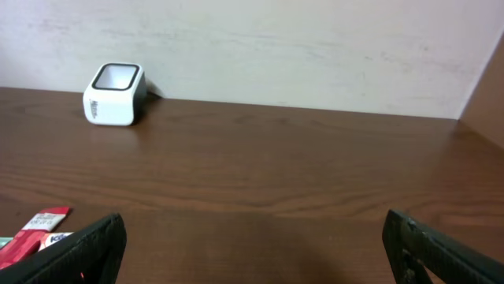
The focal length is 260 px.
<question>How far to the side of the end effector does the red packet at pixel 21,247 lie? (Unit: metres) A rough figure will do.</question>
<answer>0.22 metres to the left, more or less.</answer>
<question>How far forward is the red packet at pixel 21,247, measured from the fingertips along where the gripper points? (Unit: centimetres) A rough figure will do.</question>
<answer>11 centimetres.</answer>
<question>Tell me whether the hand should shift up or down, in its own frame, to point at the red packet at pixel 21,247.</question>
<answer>Go down.</answer>
